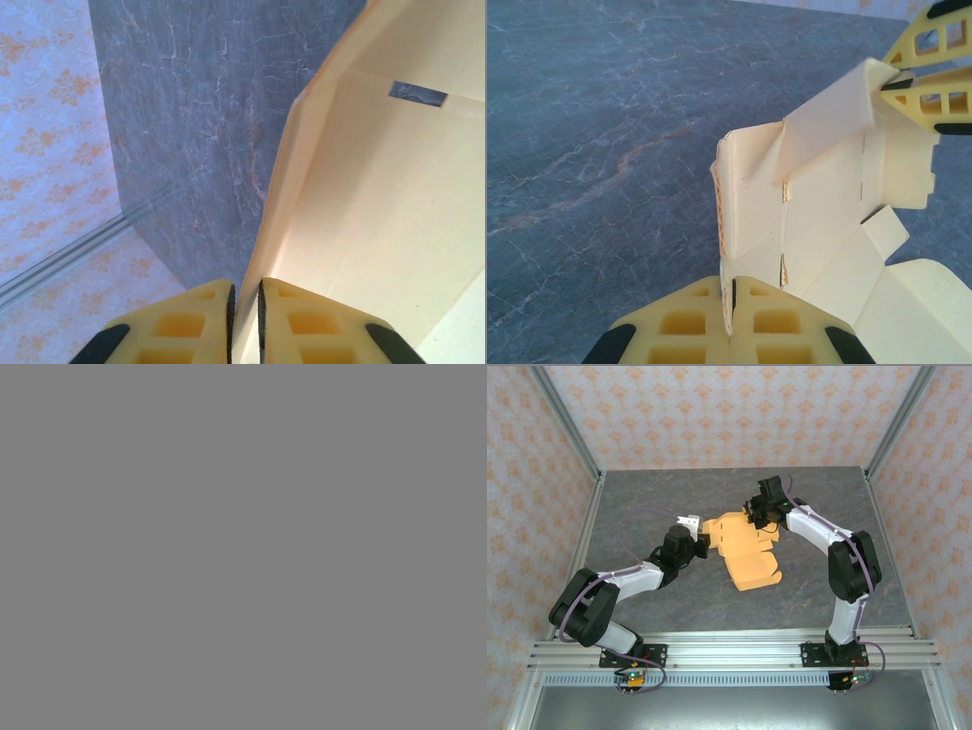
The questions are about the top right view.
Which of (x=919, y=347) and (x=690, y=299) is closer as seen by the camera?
(x=690, y=299)

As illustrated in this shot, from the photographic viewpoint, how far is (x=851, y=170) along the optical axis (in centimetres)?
20.6

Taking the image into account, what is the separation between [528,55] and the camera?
27.0 centimetres

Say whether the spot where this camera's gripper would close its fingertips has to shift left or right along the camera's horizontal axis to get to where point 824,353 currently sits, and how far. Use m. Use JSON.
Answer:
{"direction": "right", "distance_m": 0.017}

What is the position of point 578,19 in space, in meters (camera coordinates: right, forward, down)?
(-0.160, 0.320, -0.177)

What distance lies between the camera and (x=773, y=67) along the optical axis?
37.7 centimetres

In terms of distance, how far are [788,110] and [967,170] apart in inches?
9.79

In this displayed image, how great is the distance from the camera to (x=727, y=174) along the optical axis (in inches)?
3.73

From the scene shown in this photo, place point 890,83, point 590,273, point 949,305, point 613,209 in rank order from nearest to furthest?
point 890,83, point 590,273, point 613,209, point 949,305

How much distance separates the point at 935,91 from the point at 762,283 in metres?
0.133

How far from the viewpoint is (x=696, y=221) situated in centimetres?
22.6

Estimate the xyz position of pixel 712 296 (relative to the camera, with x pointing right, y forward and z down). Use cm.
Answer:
(-0.3, 7.8, 3.0)

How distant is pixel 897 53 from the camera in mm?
151

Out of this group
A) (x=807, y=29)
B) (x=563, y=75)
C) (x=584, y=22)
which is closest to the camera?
(x=563, y=75)

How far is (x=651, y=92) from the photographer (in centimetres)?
29.0

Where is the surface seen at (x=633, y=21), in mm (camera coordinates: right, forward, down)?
(-108, 347, -189)

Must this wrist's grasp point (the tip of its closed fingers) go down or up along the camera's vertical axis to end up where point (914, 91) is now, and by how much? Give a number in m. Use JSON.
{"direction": "up", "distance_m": 0.082}

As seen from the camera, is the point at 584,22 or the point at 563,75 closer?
the point at 563,75

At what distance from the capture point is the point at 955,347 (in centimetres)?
22.0

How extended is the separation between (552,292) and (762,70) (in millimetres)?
316

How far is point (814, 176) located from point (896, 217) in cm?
16.4

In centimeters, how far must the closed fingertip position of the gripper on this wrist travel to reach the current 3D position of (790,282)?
7.0

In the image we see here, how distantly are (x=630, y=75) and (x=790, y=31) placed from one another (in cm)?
27.1

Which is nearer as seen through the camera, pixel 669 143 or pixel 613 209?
pixel 613 209

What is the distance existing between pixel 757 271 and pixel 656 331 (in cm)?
6.7

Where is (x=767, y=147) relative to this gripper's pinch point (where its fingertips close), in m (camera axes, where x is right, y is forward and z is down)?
(0.014, 0.020, -0.048)

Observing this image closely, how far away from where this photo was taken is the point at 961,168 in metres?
0.372
